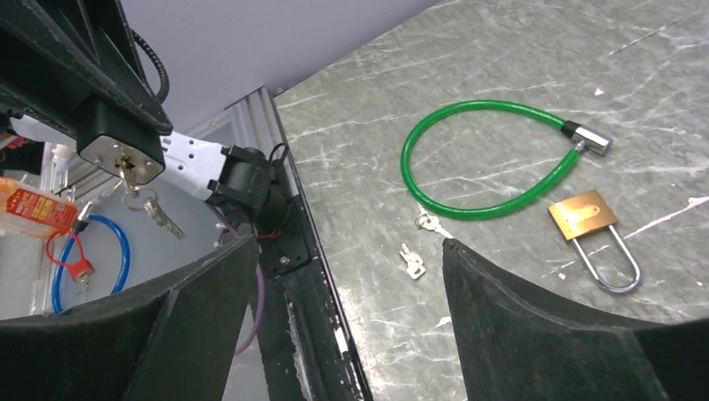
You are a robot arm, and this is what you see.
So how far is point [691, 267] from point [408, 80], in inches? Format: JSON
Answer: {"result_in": 17.4}
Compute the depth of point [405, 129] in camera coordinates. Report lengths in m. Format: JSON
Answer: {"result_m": 0.565}
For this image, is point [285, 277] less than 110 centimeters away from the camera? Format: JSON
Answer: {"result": true}
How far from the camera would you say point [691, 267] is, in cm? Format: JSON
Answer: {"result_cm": 36.7}
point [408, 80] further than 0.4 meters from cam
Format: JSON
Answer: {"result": true}
